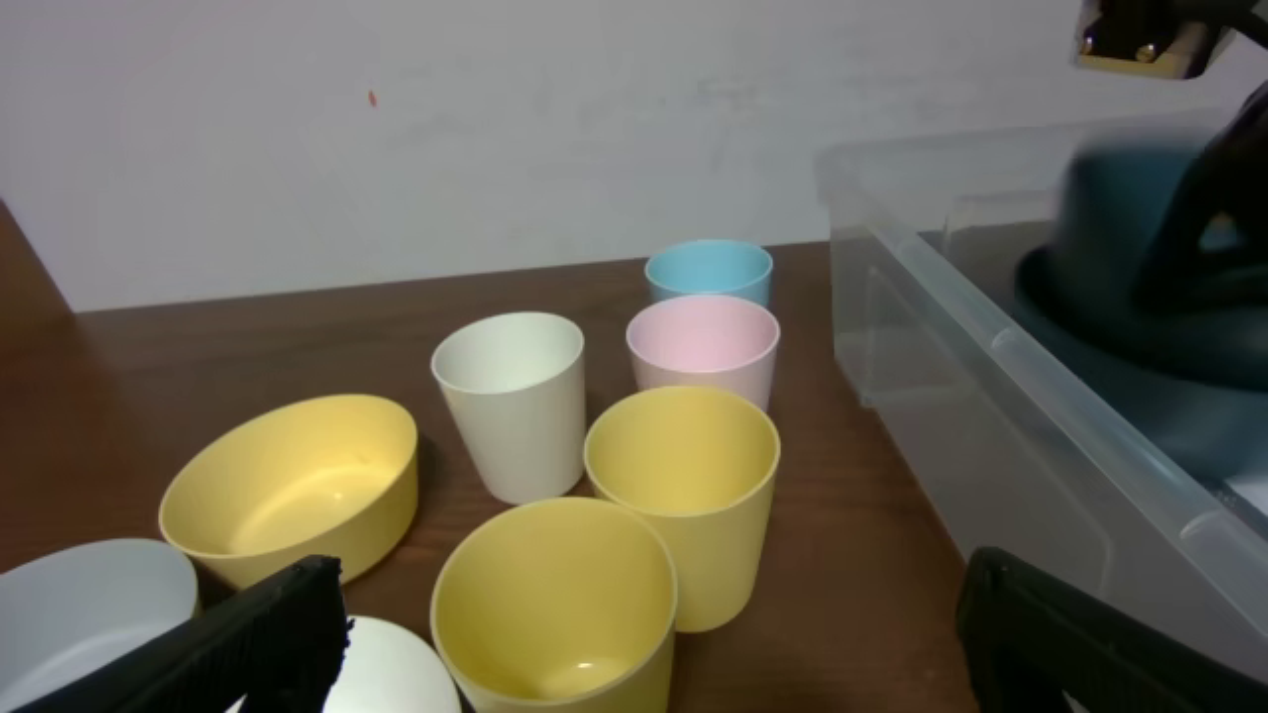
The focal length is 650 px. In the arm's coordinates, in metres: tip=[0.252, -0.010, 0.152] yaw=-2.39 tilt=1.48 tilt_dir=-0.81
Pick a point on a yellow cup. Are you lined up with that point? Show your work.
Yellow cup: at (565, 607)
Where the gripper would land, going straight down: below the image
Gap right in the image ≈ -0.037 m
Gap up in the image ≈ 0.097 m
Image right, in the arm's axes = (cos(yaw), sin(yaw)) = (cos(-2.39), sin(-2.39)) = (-0.731, -0.683)
Image up, in the arm's axes = (-sin(yaw), cos(yaw)) = (0.683, -0.731)
Move = gap right · image right + gap up · image up = -0.037 · (-0.731, -0.683) + 0.097 · (0.683, -0.731) = (0.093, -0.046) m
Goal = tip + move = (0.252, -0.010) + (0.093, -0.046) = (0.345, -0.056) m
Distance to move = √(0.093² + (-0.046)²) = 0.104 m
Lined up (within 0.02 m)? 0.104 ≥ 0.02, so no
